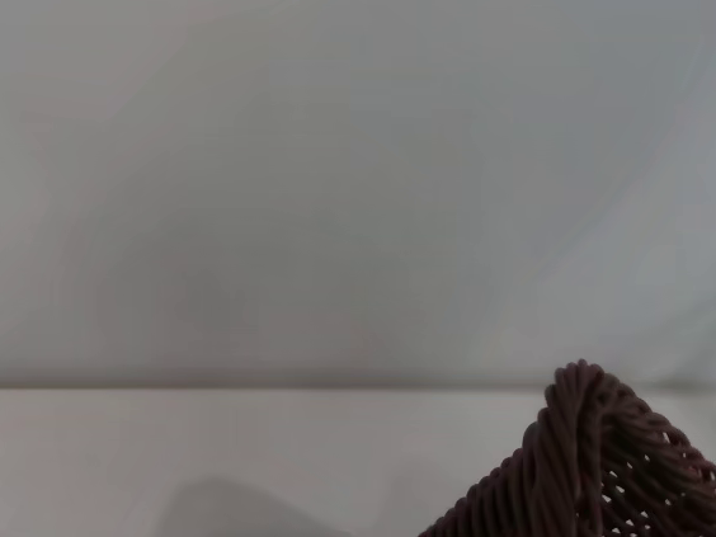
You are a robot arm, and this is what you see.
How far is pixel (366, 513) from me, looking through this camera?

Its depth is about 40.5 cm.

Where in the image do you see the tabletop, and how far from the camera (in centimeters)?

(135, 456), 35.4 cm

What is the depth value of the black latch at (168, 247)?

I can't see the black latch here.

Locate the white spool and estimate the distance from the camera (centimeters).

I'd need a view that shows the white spool, and this one doesn't.

